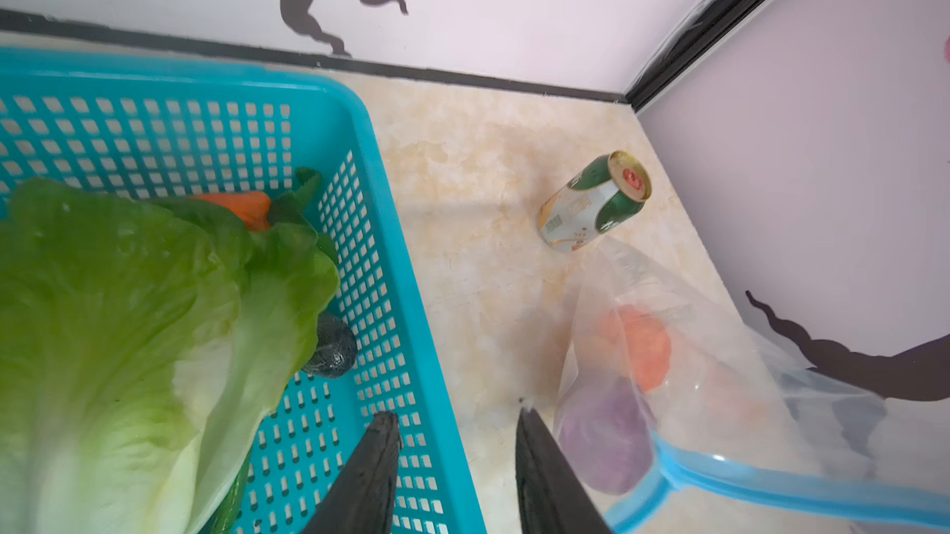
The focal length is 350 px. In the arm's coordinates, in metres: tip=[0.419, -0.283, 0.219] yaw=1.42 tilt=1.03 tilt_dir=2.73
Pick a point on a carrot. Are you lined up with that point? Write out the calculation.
Carrot: at (250, 204)
Where the gripper would land if lowered vertically: (340, 442)
Gap right in the image ~ -0.091 m
Gap up in the image ~ 0.143 m
Image right, in the arm's axes = (cos(yaw), sin(yaw)) = (cos(1.42), sin(1.42)) = (0.150, 0.989)
Image up, in the arm's axes = (-sin(yaw), cos(yaw)) = (-0.989, 0.150)
Move = gap right * image right + gap up * image up = -0.091 * (0.150, 0.989) + 0.143 * (-0.989, 0.150) = (-0.155, -0.069) m
Target = tip + move = (0.419, -0.283) + (-0.155, -0.069) = (0.264, -0.352) m
Length of the move = sqrt((-0.155)**2 + (-0.069)**2) = 0.170 m
Lined up (within 0.02 m)? 0.170 >= 0.02, so no
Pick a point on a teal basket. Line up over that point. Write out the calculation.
Teal basket: at (138, 128)
Where the gripper would land if lowered vertically: (340, 442)
Gap right in the image ~ -0.156 m
Gap up in the image ~ 0.161 m
Image right, in the arm's axes = (cos(yaw), sin(yaw)) = (cos(1.42), sin(1.42)) = (0.150, 0.989)
Image up, in the arm's axes = (-sin(yaw), cos(yaw)) = (-0.989, 0.150)
Move = gap right * image right + gap up * image up = -0.156 * (0.150, 0.989) + 0.161 * (-0.989, 0.150) = (-0.183, -0.130) m
Target = tip + move = (0.419, -0.283) + (-0.183, -0.130) = (0.236, -0.413) m
Length of the move = sqrt((-0.183)**2 + (-0.130)**2) = 0.224 m
Lined up before the move (within 0.02 m)? 0.224 >= 0.02, so no
